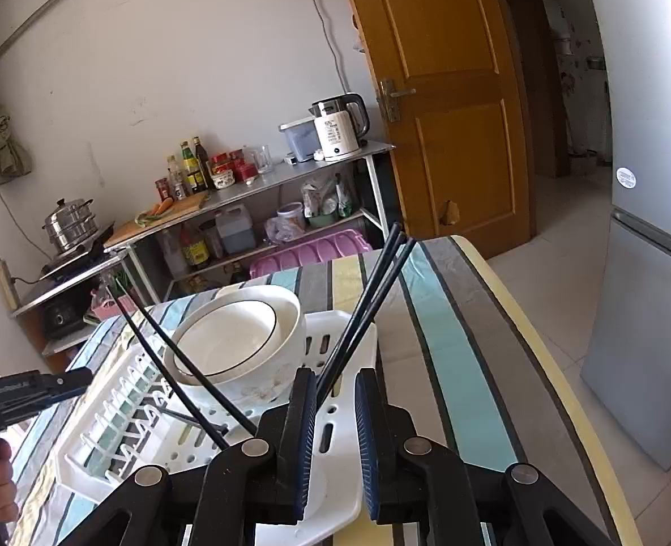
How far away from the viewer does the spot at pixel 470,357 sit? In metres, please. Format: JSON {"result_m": 0.33}
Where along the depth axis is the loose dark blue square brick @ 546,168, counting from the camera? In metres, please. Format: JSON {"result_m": null}
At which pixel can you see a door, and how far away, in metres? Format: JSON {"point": [439, 81], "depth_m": 1.31}
